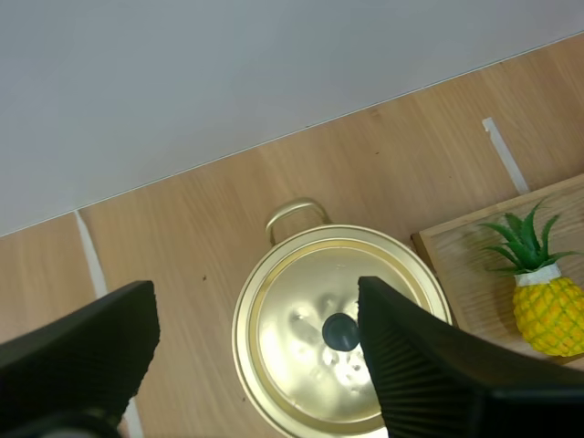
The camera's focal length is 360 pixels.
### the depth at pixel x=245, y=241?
about 36.9 centimetres

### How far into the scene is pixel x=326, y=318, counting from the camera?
about 27.4 centimetres

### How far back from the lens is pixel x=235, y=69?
about 26.3 centimetres

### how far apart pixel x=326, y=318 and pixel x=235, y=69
about 20.0 centimetres

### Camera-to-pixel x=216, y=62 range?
about 24.8 centimetres

